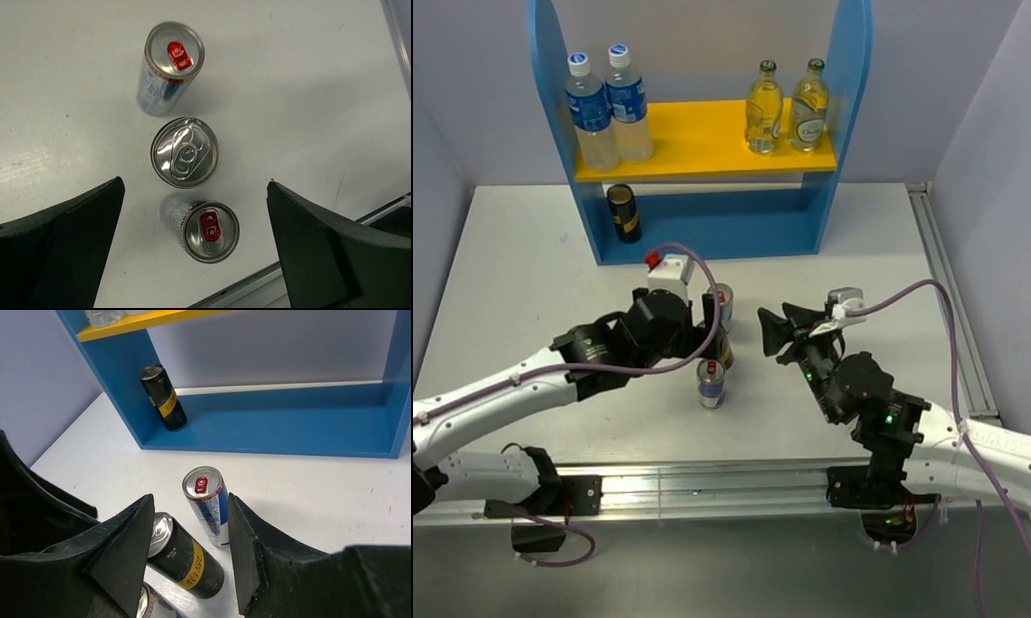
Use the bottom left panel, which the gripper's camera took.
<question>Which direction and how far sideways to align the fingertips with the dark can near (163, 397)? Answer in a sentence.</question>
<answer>The arm's lateral step to align the jaws with the dark can near (163, 397) is 73 mm left.</answer>
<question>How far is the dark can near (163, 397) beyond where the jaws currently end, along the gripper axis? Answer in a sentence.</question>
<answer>Projected onto the approach axis, the distance from the fingertips to the dark can near (163, 397) comes to 392 mm.</answer>
